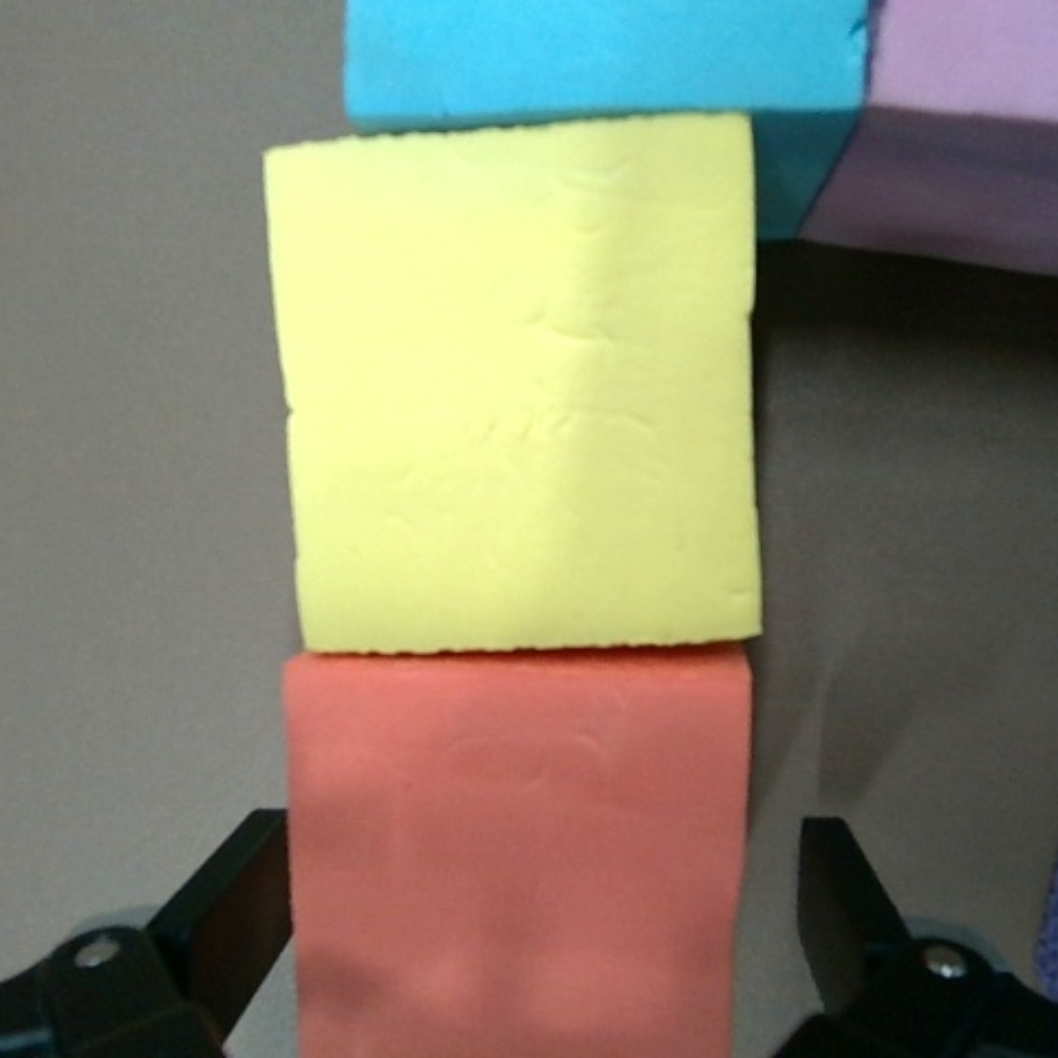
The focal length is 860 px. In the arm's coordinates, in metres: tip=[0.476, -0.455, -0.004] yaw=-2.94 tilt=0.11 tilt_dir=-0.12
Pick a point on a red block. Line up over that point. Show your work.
Red block: pixel (516, 825)
Where the gripper would land: (550, 861)
Gap right in the picture ≈ 0.005 m, after correcting for the viewing angle (in raw pixels, the point is left of the landing spot)
Gap up in the picture ≈ 0.029 m
Picture right, in the arm's axes = (cos(yaw), sin(yaw)) = (cos(-2.94), sin(-2.94)) = (-0.980, -0.200)
Picture up, in the arm's axes = (-sin(yaw), cos(yaw)) = (0.200, -0.980)
Move = gap right · picture right + gap up · picture up = 0.005 · (-0.980, -0.200) + 0.029 · (0.200, -0.980) = (0.001, -0.029) m
New position = tip + move = (0.476, -0.455) + (0.001, -0.029) = (0.477, -0.484) m
Distance to move = √(0.001² + (-0.029)²) = 0.029 m
Already lined up (within 0.02 m)? 0.029 ≥ 0.02, so no
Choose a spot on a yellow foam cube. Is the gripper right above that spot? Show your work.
Yellow foam cube: pixel (512, 307)
Where the gripper would land: (550, 861)
Gap right in the picture ≈ 0.007 m, after correcting for the viewing angle (in raw pixels, the point is left of the landing spot)
Gap up in the picture ≈ 0.093 m
Picture right, in the arm's axes = (cos(yaw), sin(yaw)) = (cos(-2.94), sin(-2.94)) = (-0.980, -0.200)
Picture up, in the arm's axes = (-sin(yaw), cos(yaw)) = (0.200, -0.980)
Move = gap right · picture right + gap up · picture up = 0.007 · (-0.980, -0.200) + 0.093 · (0.200, -0.980) = (0.012, -0.093) m
New position = tip + move = (0.476, -0.455) + (0.012, -0.093) = (0.488, -0.548) m
Distance to move = √(0.012² + (-0.093)²) = 0.094 m
Lined up (within 0.02 m)? 0.094 ≥ 0.02, so no
